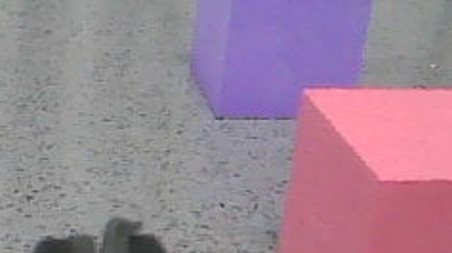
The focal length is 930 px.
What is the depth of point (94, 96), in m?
0.420
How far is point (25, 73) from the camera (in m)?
0.441
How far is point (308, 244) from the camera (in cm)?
27.6
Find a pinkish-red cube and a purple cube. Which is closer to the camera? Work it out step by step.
Pinkish-red cube: at (437, 227), depth ≈ 23.5 cm
Purple cube: at (279, 31), depth ≈ 39.0 cm
Depths: 23.5 < 39.0
Answer: pinkish-red cube
